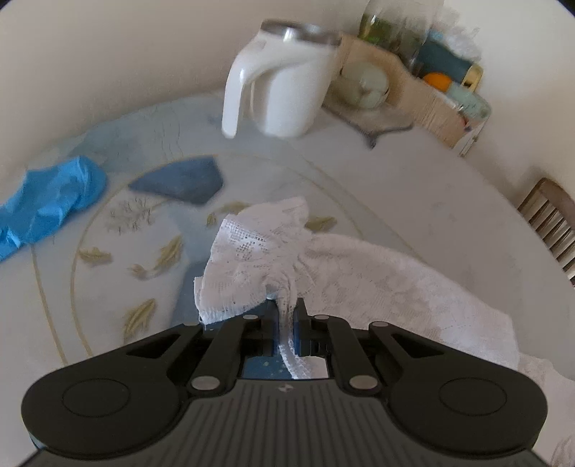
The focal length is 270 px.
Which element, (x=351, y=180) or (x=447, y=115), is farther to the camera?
(x=447, y=115)

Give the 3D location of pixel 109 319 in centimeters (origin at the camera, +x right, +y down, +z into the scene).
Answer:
(-11.4, 5.2, 14.7)

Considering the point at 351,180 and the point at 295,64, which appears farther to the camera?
the point at 351,180

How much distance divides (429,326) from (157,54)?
0.441 metres

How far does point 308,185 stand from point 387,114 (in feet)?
0.853

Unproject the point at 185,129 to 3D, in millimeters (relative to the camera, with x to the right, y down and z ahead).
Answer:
(-109, -128, 278)

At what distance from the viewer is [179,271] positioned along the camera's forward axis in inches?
6.99

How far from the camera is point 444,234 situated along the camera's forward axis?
0.253 meters

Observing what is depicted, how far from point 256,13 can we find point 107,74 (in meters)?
0.243

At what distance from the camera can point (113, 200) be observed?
0.204 m

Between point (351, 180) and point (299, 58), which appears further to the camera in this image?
point (351, 180)

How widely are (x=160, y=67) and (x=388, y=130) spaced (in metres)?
0.348

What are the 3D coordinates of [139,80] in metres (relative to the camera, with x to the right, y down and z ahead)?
(-0.200, -0.226, 0.293)

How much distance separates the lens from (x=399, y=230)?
0.786ft

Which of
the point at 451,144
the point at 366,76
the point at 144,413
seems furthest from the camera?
the point at 451,144

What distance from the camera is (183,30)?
0.273m

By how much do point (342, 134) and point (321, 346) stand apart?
0.963ft

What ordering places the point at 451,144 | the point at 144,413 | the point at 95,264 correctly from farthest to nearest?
the point at 451,144, the point at 95,264, the point at 144,413

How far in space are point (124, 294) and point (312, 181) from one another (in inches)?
7.54

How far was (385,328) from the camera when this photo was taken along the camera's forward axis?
0.090m

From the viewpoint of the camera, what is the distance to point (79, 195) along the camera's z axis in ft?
0.607

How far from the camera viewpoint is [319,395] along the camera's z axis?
0.176 feet

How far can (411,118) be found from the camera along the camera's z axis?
1.371 feet
